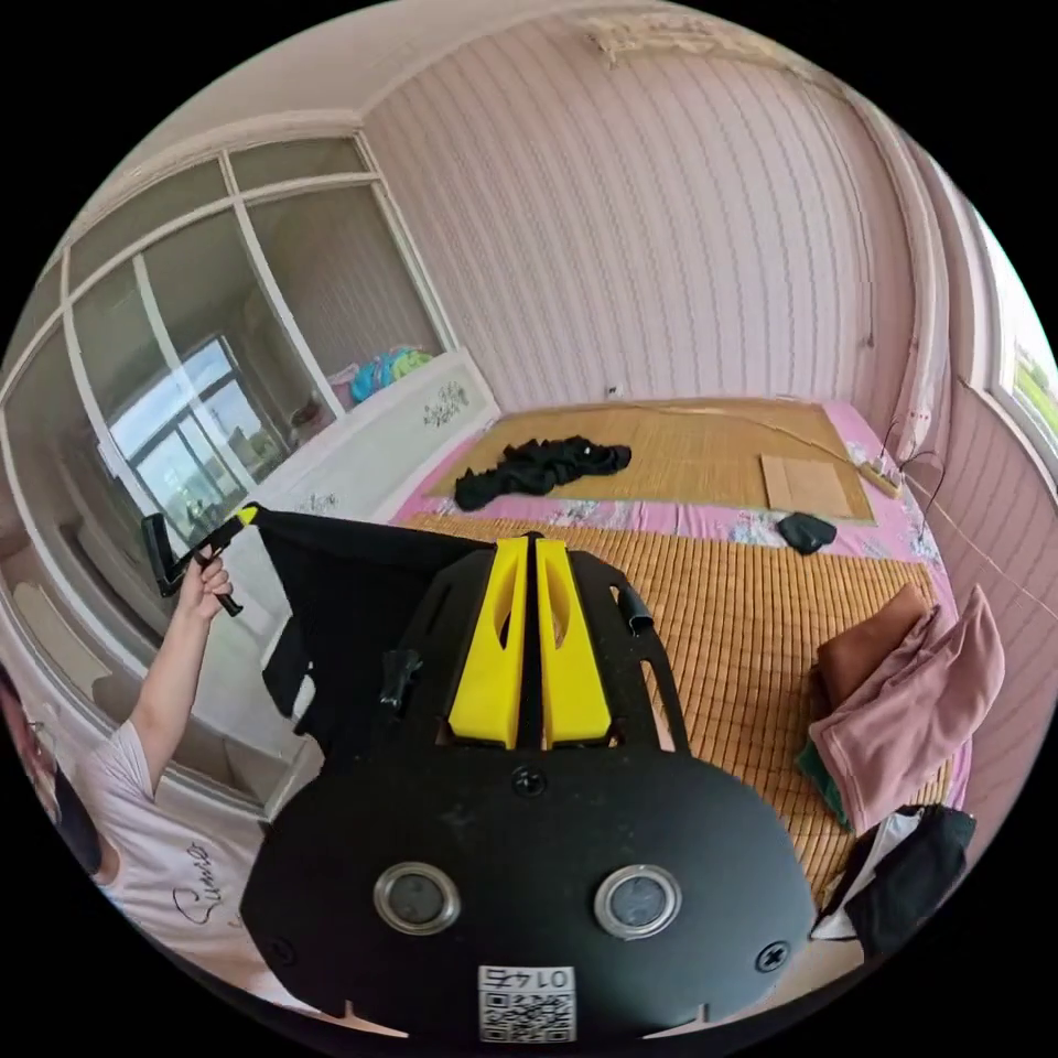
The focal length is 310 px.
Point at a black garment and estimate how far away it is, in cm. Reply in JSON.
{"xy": [535, 468], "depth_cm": 139.6}
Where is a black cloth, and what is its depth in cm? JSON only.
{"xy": [806, 535], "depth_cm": 73.2}
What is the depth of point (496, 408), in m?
2.22
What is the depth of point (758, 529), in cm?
83.3
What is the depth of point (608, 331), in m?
1.55
